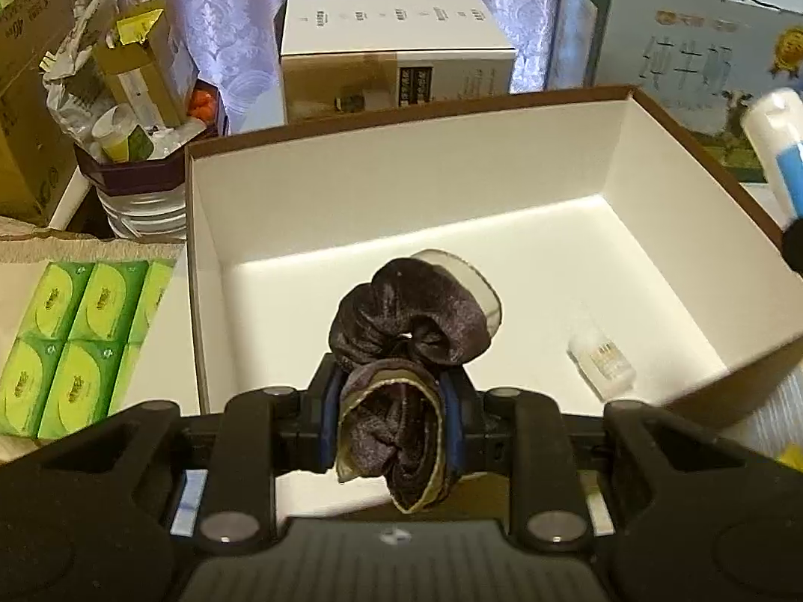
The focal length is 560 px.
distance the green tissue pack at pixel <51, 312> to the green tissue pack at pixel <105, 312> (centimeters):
8.3
